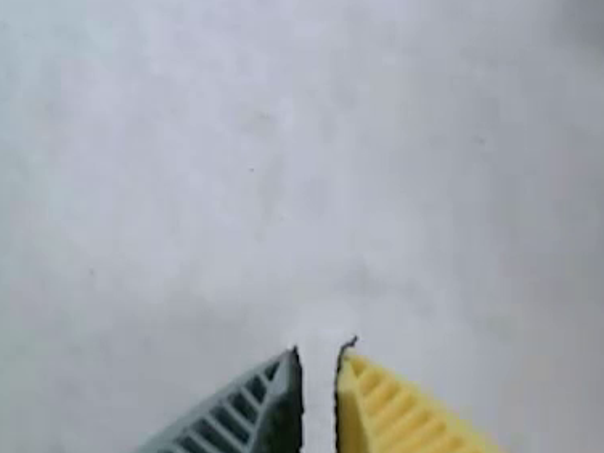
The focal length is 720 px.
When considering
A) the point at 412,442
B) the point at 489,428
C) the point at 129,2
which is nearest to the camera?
the point at 412,442

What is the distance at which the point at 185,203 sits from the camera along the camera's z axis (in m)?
0.173

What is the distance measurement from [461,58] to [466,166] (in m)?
0.030

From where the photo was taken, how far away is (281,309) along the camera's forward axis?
0.539 feet

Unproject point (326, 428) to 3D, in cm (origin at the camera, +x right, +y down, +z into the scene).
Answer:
(0.5, 4.3, 15.6)

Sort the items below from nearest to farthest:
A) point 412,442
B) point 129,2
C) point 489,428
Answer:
1. point 412,442
2. point 489,428
3. point 129,2

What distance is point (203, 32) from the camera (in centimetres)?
18.8

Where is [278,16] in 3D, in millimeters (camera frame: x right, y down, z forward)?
(-6, -55, 190)

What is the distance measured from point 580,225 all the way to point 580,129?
0.085ft

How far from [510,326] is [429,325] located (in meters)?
0.018

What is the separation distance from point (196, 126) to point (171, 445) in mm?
94

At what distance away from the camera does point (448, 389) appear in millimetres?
158

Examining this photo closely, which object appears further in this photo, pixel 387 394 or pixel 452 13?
pixel 452 13

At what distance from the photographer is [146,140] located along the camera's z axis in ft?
0.585

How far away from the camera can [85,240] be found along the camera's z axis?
0.559ft

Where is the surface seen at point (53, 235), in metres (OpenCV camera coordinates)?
(-0.057, 0.002, 0.171)

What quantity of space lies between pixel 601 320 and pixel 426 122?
0.206 feet

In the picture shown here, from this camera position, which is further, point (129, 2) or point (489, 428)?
point (129, 2)

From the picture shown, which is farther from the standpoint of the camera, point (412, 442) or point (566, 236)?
point (566, 236)

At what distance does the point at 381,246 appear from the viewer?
0.169 metres

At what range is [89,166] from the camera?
17.6cm

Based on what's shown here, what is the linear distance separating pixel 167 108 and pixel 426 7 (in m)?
0.073

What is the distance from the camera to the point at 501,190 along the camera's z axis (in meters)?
0.173
